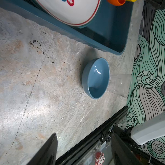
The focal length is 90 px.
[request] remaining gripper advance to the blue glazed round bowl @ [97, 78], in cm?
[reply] The blue glazed round bowl @ [97, 78] is 24.1 centimeters ahead.
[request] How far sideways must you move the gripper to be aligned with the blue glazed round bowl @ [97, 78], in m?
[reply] 0.049 meters right or so.
